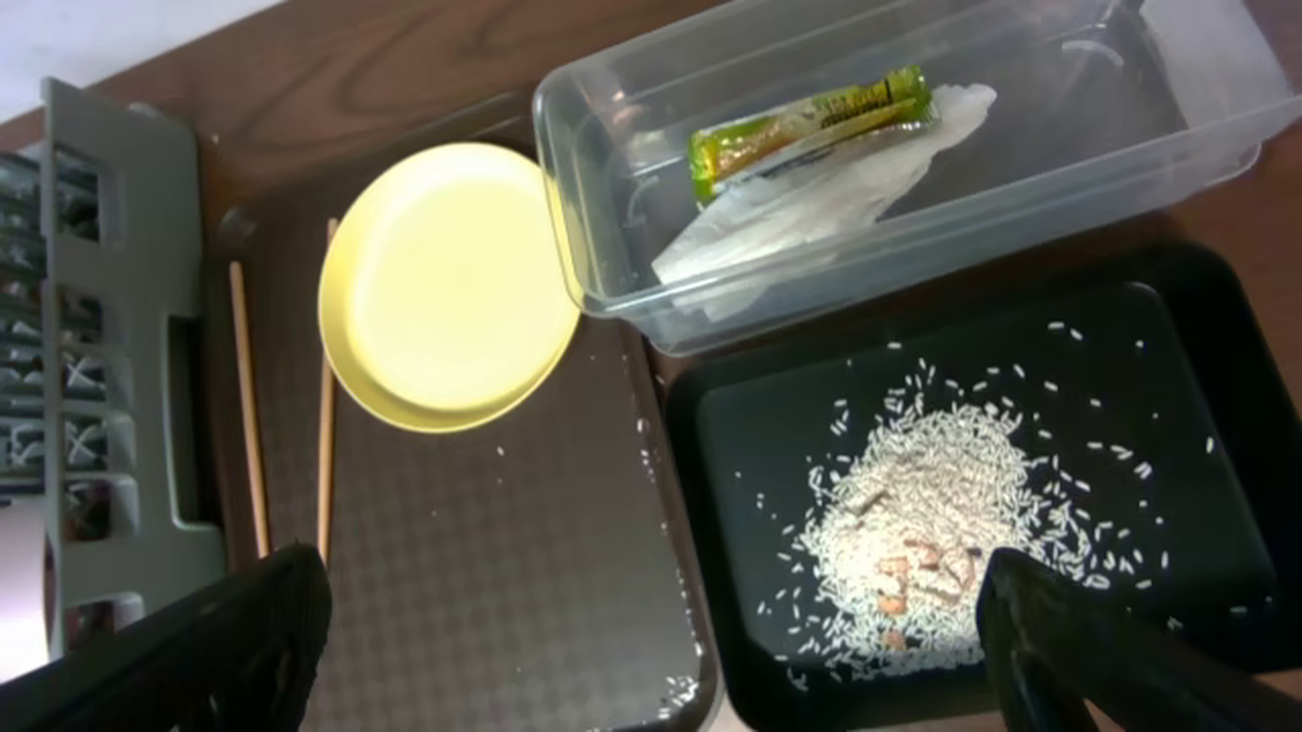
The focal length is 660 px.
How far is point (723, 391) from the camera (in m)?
0.379
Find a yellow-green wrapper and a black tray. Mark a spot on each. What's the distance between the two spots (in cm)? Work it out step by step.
Yellow-green wrapper: at (843, 112), depth ≈ 35.9 cm
Black tray: at (1160, 295), depth ≈ 33.1 cm
Difference across the image ≈ 18.4 cm
Depth difference = 35.9 - 33.1 = 2.8 cm
Distance = sqrt(difference across the image^2 + depth difference^2) = sqrt(18.4^2 + 2.8^2) = 18.6 cm
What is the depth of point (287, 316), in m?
0.460
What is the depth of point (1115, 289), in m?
0.337
